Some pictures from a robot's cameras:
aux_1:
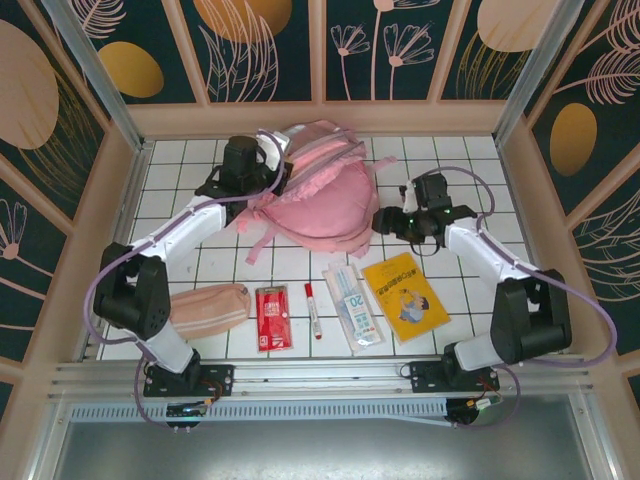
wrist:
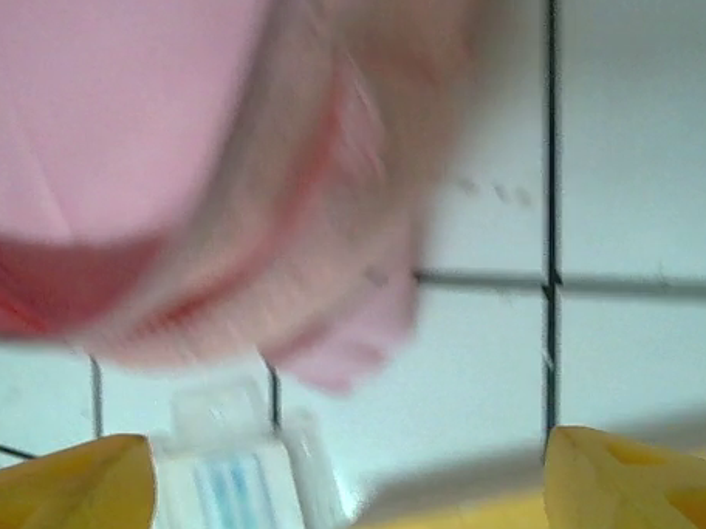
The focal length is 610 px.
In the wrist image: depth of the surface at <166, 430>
roughly 10 inches

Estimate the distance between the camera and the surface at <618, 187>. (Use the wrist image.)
roughly 7 inches

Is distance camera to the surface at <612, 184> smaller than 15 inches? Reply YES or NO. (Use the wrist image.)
YES

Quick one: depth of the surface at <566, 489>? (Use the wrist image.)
roughly 3 inches

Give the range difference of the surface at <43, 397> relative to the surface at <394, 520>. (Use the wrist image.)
roughly 4 inches

